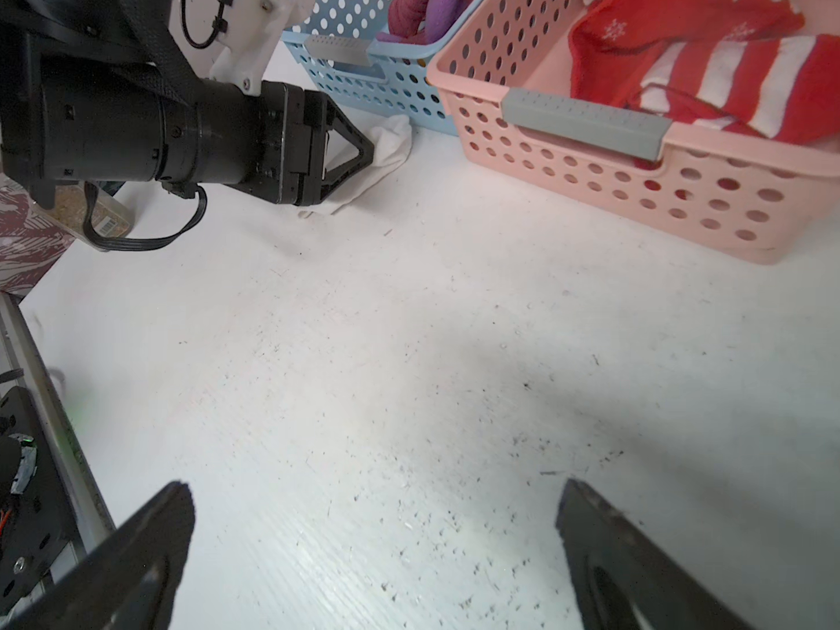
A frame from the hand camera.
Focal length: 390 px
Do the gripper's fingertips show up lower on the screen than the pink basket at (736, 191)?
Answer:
Yes.
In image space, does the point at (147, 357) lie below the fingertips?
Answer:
No.
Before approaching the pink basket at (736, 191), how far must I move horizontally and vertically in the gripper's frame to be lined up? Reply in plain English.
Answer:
The gripper should go 0.163 metres to the right and 0.042 metres up.
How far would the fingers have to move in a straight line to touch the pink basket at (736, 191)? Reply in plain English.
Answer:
Distance is 0.202 metres.
